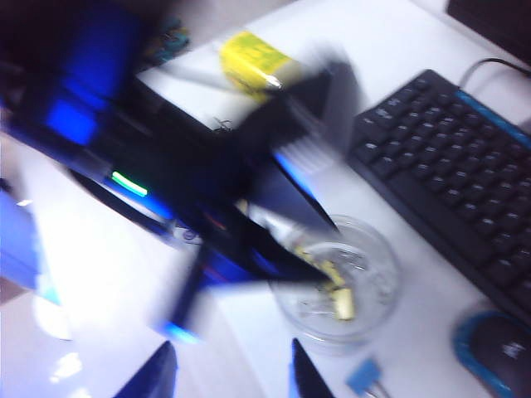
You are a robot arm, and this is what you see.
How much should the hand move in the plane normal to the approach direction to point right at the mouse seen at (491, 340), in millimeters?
It's 167mm right and 150mm down.

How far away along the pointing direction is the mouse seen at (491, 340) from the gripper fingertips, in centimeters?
Roughly 12.1cm ahead of the tips.

